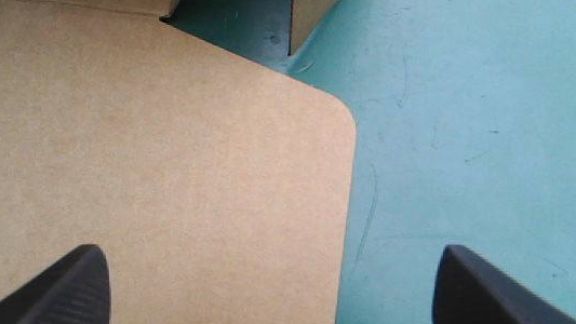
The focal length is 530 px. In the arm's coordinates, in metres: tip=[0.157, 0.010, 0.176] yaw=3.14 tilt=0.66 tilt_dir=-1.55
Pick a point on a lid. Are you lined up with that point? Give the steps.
Lid: at (188, 232)
Spot straight below the gripper: (268, 291)
Offset right in the image ≈ -0.034 m
Offset up in the image ≈ 0.023 m
Image right, in the arm's axes = (cos(yaw), sin(yaw)) = (cos(3.14), sin(3.14)) = (-1.000, 0.002)
Image up, in the arm's axes = (-sin(yaw), cos(yaw)) = (-0.002, -1.000)
Move = offset right · image right + offset up · image up = -0.034 · (-1.000, 0.002) + 0.023 · (-0.002, -1.000) = (0.034, -0.023) m
New position = tip + move = (0.157, 0.010) + (0.034, -0.023) = (0.191, -0.013) m
Length of the move = √(0.034² + (-0.023)²) = 0.041 m
Lined up (within 0.02 m)? 0.041 ≥ 0.02, so no
